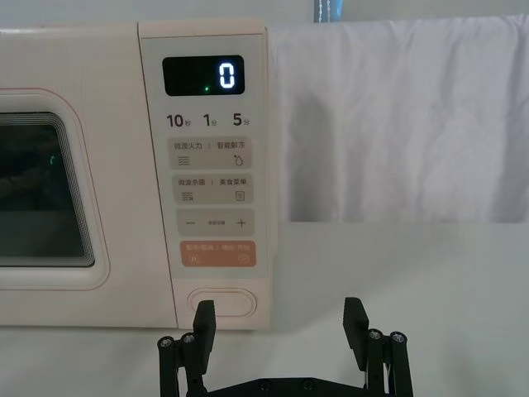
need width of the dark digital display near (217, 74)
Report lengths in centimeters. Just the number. 2.4
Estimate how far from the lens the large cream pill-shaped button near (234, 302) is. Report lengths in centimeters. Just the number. 27.1
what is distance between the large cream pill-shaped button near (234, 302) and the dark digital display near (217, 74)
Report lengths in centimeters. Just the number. 17.7
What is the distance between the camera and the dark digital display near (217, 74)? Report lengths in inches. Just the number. 8.2
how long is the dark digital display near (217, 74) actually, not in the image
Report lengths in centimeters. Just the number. 5.2
